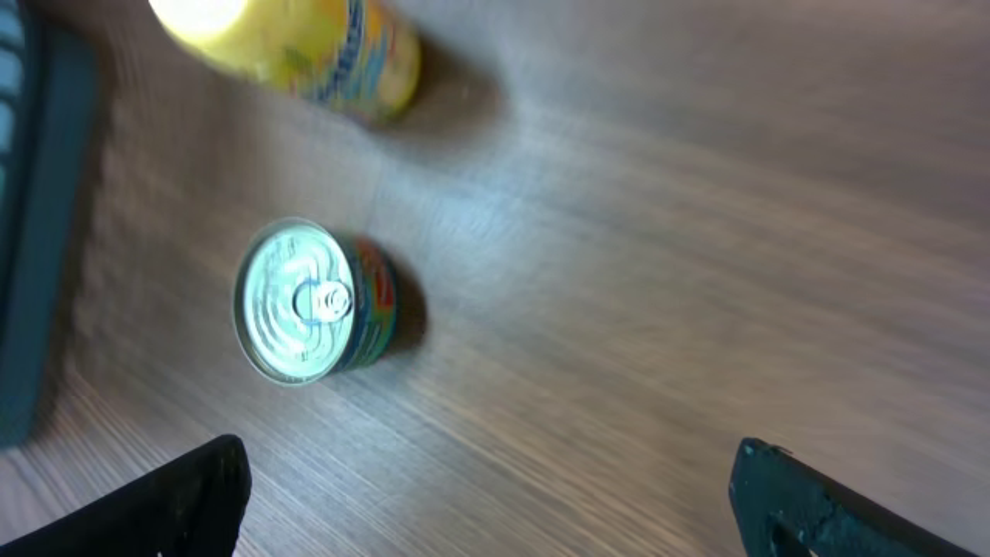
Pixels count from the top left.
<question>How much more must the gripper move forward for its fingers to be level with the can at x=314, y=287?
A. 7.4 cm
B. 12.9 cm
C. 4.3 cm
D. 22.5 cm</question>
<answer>B</answer>
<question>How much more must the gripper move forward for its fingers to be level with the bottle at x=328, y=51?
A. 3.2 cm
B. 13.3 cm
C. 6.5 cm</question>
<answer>B</answer>
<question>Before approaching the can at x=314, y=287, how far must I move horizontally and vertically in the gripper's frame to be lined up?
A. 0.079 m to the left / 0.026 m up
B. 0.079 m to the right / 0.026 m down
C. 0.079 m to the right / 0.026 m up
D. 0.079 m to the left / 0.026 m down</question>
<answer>D</answer>
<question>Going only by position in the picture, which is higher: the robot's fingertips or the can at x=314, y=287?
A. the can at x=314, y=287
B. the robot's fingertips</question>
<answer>A</answer>
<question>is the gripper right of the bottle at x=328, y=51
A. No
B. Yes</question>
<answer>B</answer>
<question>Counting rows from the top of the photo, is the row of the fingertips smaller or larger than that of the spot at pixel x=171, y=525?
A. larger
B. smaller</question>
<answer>B</answer>
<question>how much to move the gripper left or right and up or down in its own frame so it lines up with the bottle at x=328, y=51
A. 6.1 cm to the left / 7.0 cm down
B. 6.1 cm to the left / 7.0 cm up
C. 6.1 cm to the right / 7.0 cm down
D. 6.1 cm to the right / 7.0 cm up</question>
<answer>B</answer>
